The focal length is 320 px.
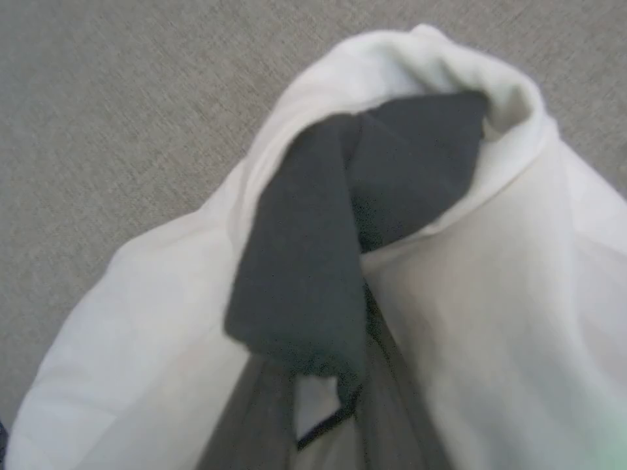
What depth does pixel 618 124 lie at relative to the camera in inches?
3.92

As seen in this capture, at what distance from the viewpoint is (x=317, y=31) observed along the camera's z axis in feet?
0.383

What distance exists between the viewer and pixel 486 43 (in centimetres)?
10.7

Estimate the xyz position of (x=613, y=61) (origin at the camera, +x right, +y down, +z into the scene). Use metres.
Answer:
(0.099, -0.057, 0.100)

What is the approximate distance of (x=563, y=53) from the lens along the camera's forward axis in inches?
4.05

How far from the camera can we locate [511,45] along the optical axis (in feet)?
0.346

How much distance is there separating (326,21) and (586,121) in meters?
0.095

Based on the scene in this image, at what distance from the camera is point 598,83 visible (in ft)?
0.331

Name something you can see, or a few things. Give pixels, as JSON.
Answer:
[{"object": "black sleeve", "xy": [314, 262]}]

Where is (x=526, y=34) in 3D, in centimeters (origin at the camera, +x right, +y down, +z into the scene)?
(7.2, -6.7, 10.5)

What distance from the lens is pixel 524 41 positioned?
10.5 centimetres

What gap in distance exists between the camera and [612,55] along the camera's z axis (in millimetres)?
101
